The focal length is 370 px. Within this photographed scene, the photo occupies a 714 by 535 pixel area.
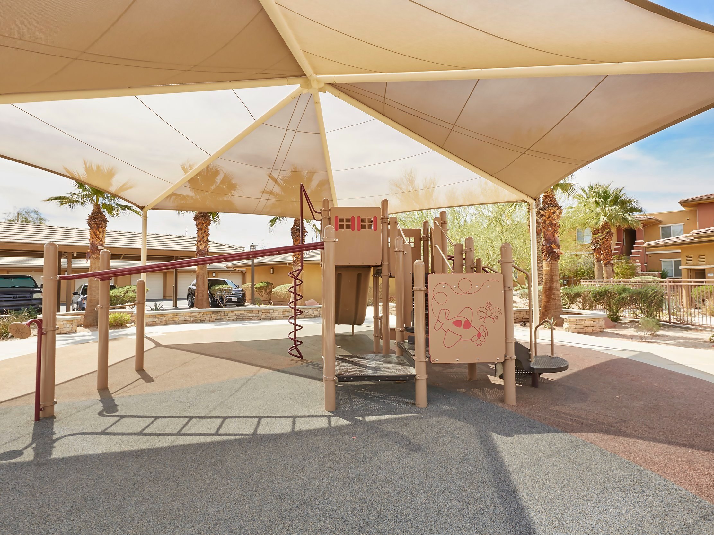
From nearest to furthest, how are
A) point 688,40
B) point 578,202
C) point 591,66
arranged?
1. point 688,40
2. point 591,66
3. point 578,202

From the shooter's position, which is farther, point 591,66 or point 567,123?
point 567,123

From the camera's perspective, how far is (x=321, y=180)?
1238 centimetres

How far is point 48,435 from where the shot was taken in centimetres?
400

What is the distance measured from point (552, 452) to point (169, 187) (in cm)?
1111

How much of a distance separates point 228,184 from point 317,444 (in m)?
9.55

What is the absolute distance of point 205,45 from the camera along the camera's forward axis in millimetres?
4913

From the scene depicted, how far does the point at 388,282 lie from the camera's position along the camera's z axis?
23.4 ft

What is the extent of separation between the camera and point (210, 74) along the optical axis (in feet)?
19.4

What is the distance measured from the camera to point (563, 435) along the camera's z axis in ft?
13.8

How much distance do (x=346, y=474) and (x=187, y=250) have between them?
24.1 metres

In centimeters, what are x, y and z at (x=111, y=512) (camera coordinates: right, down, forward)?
(-183, 183, 265)

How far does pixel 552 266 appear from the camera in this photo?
13216mm

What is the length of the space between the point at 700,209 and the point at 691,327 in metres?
20.3

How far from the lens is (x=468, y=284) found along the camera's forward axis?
514 centimetres

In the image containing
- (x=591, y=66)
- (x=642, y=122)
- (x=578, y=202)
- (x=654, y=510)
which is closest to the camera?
(x=654, y=510)

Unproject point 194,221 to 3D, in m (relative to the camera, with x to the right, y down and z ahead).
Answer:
(-7.76, -2.16, 17.05)

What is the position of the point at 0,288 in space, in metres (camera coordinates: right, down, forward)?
(-12.99, 0.75, 12.73)

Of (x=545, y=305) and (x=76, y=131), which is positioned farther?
(x=545, y=305)

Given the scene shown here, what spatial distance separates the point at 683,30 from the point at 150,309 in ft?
53.9

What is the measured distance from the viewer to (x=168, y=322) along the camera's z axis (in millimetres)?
13710

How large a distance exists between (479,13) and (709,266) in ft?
73.9

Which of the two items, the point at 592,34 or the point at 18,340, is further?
the point at 18,340
